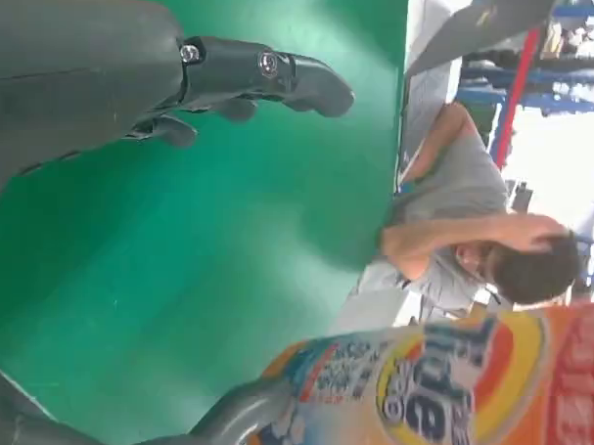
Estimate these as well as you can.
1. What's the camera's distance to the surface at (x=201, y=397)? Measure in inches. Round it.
~20 inches.
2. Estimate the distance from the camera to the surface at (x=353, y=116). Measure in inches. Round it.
~28 inches.
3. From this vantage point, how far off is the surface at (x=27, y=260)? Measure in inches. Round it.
~11 inches.
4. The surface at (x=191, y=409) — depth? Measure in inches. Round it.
~19 inches.
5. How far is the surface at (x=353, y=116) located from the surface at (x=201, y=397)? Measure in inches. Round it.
~19 inches.
